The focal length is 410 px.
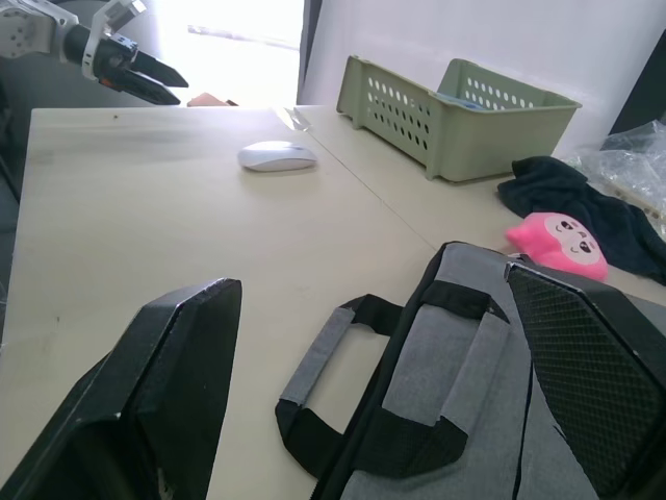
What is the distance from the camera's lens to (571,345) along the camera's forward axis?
0.07m

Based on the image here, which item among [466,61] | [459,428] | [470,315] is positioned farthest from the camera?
[466,61]

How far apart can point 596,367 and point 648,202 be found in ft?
1.89

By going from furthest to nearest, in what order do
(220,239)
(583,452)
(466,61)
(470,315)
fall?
(466,61) > (220,239) > (470,315) > (583,452)

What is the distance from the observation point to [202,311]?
74 millimetres

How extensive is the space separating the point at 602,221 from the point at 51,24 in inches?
27.84

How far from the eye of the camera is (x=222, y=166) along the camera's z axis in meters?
0.54

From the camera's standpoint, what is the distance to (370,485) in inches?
7.79

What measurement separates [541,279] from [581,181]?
0.54 m

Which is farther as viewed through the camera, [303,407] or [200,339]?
[303,407]

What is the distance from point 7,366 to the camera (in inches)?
10.29

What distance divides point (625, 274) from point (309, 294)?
1.230 ft

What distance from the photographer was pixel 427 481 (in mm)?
199

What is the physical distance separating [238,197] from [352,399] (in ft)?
0.95

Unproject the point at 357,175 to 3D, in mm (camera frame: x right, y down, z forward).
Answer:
(33, -99, 573)

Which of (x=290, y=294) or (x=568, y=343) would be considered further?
(x=290, y=294)

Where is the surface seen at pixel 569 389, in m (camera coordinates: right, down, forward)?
(0.044, 0.027, 0.076)

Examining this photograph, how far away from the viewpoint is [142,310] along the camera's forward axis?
7.2 centimetres

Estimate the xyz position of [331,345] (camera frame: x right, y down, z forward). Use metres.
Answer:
(-0.002, 0.073, 0.302)

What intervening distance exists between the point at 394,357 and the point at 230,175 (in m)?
0.35

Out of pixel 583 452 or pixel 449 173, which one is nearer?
pixel 583 452

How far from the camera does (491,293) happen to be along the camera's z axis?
33.2 cm

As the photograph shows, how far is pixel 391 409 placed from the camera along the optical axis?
0.23 metres
